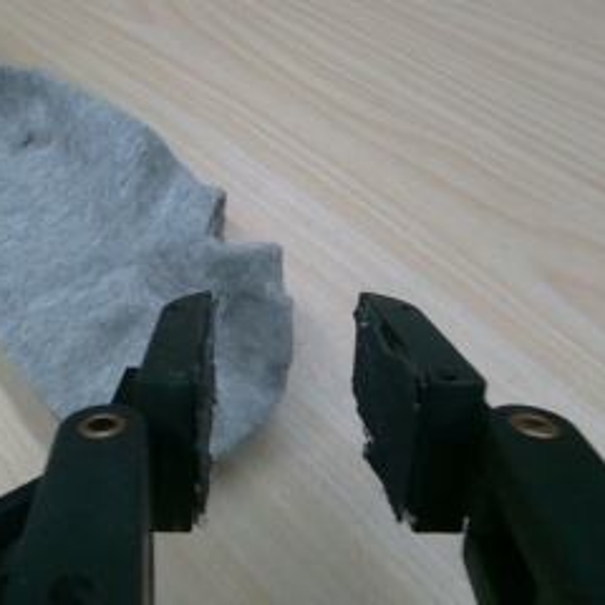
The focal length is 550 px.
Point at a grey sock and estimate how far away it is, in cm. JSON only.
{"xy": [64, 220], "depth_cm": 17.4}
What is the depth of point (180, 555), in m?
0.137
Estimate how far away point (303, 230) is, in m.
0.192
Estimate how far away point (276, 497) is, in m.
0.145
